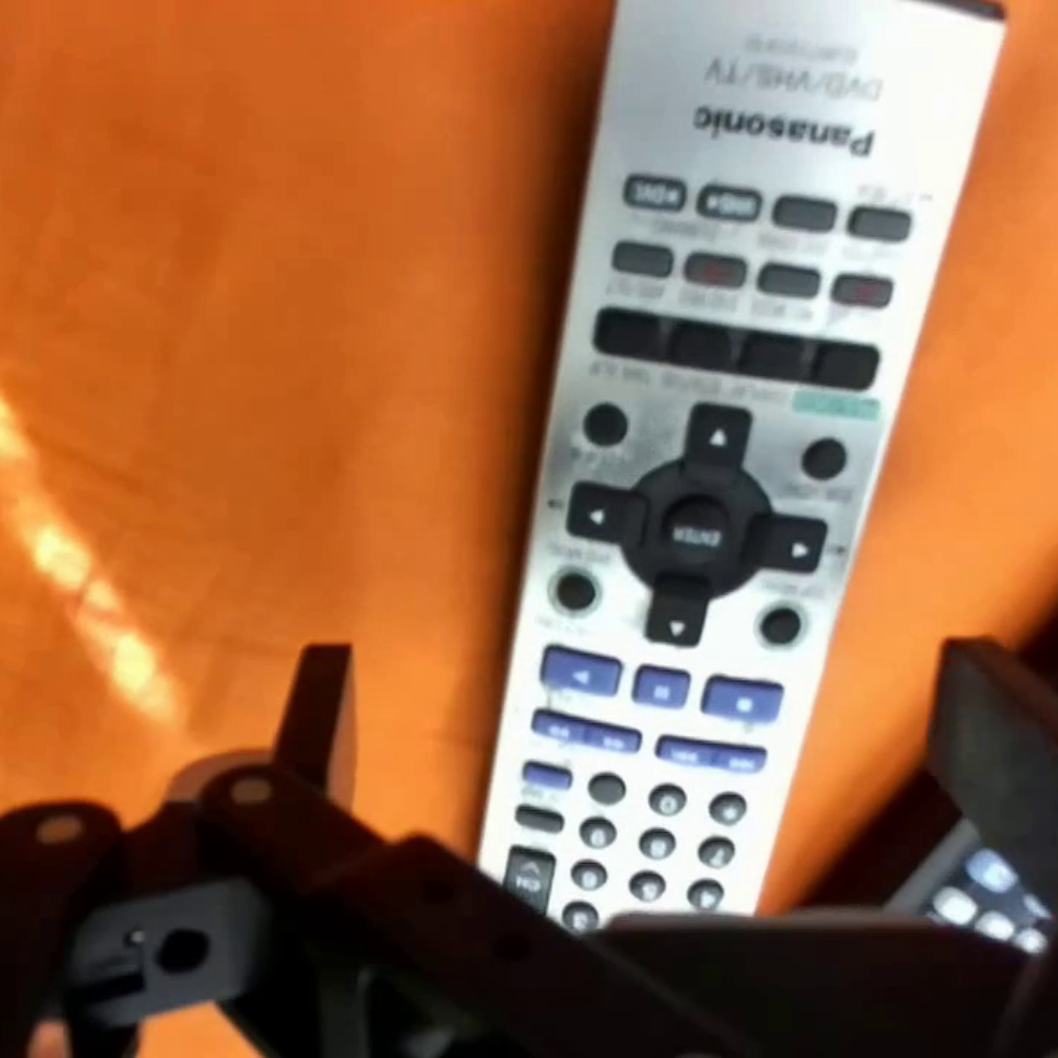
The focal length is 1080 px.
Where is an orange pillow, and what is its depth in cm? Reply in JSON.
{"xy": [207, 215], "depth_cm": 16.4}
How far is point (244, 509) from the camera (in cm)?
17.4
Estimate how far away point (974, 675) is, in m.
0.147
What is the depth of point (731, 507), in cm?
16.6
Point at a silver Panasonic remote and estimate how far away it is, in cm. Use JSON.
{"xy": [788, 119], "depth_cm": 14.7}
